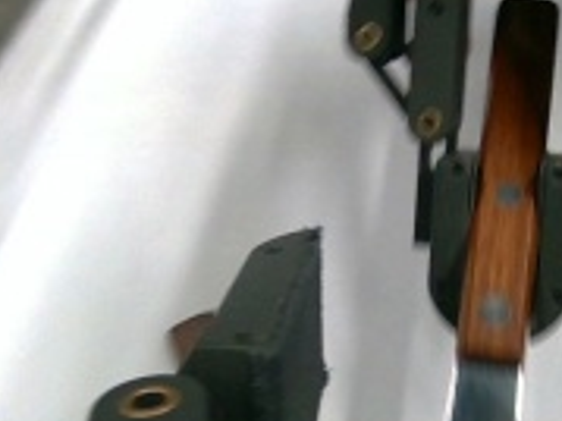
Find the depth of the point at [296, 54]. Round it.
28 cm
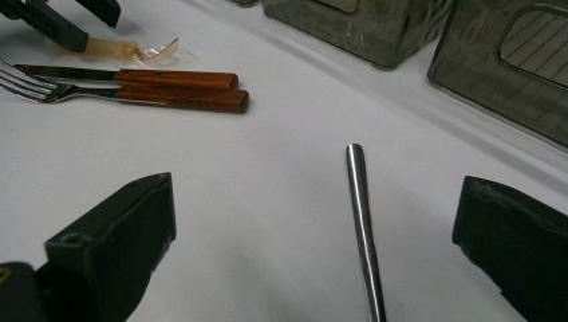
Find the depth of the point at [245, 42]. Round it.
25 cm
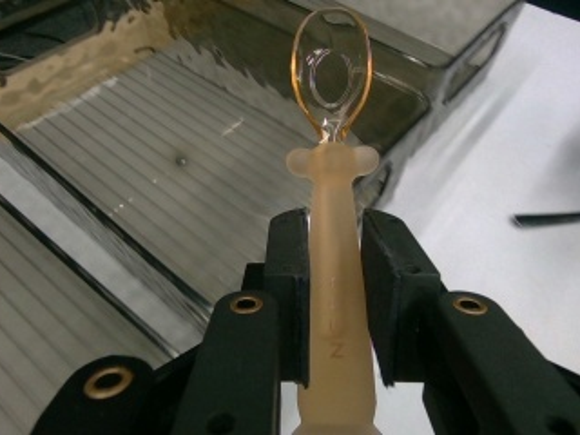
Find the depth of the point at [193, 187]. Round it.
26 cm
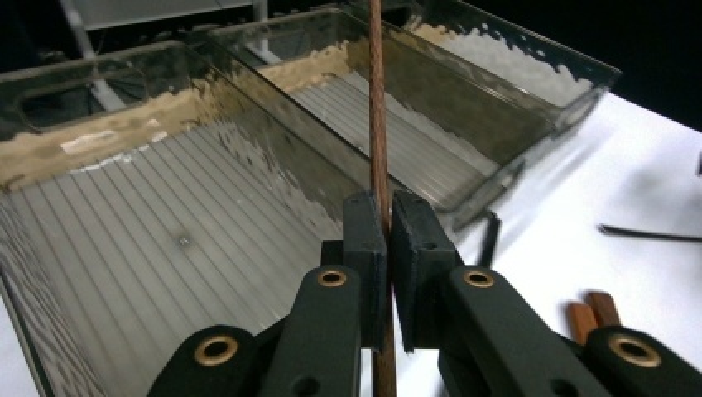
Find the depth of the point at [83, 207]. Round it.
25 cm
